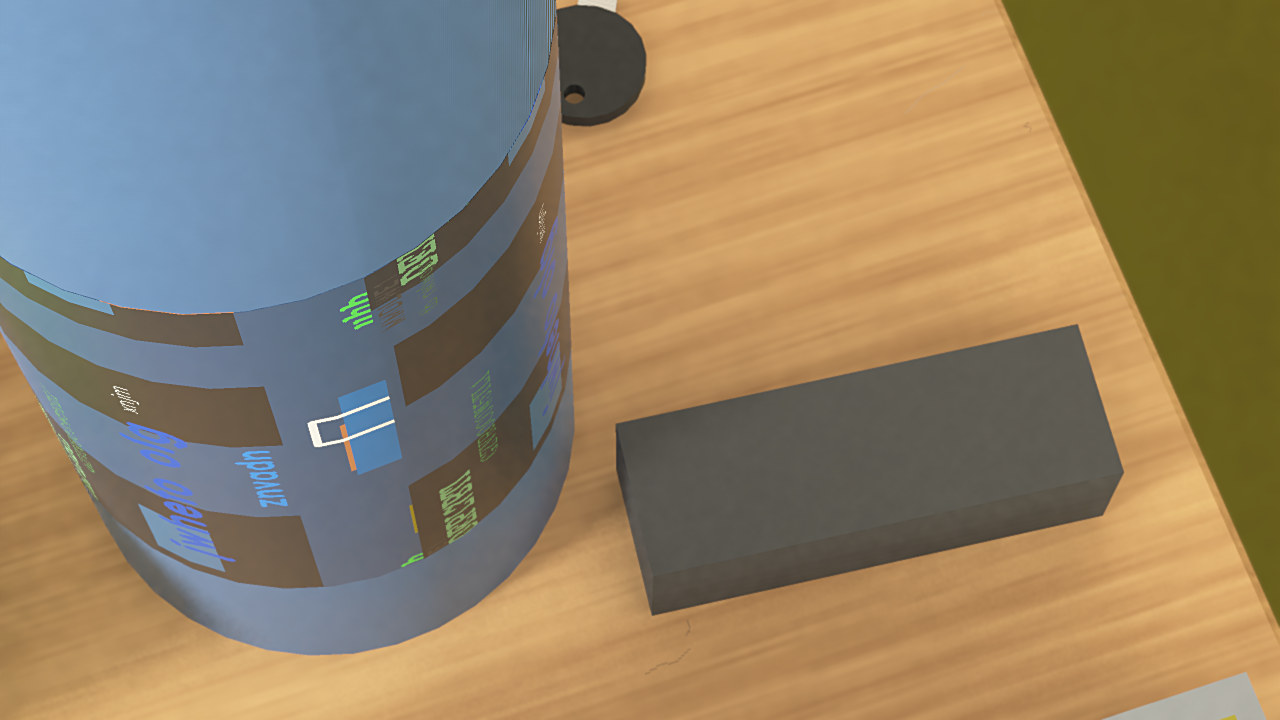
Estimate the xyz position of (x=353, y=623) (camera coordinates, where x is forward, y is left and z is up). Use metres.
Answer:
(0.479, 0.048, -0.044)

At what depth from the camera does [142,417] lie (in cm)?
39.1

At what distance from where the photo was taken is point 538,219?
392mm

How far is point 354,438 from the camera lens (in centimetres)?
40.0

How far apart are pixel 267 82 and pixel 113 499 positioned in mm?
162

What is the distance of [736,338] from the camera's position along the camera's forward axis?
1.699ft

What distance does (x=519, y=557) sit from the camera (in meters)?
0.499

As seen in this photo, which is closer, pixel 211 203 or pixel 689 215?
pixel 211 203

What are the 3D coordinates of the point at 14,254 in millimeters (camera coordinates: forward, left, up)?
(349, 77, 13)

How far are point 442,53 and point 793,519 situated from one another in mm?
180

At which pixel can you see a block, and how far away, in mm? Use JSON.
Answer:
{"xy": [866, 468], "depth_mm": 484}

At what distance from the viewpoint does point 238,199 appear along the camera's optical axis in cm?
32.3

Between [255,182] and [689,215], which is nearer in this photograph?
[255,182]

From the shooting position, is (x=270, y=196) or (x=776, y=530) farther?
(x=776, y=530)

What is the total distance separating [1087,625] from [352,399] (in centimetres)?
16.7

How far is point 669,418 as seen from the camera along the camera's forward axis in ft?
1.598

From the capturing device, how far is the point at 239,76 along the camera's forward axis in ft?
0.972

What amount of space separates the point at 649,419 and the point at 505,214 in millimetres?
120
